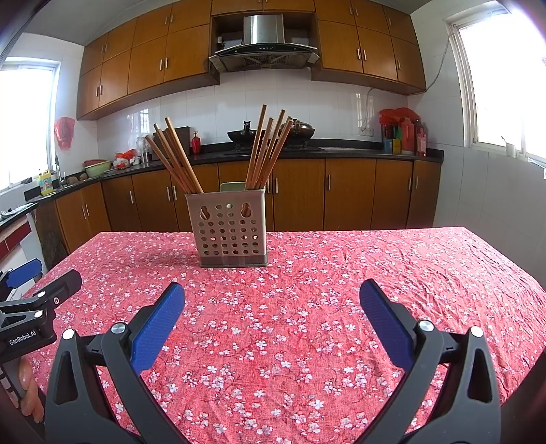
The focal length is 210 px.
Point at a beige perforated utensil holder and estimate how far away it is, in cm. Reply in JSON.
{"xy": [228, 219], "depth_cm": 34.5}
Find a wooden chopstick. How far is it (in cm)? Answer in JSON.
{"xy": [169, 124], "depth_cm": 25.3}
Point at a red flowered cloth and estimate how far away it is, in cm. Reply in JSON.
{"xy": [273, 353], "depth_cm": 20.8}
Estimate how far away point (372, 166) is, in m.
1.437
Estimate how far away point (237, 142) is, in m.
1.574
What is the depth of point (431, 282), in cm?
28.8
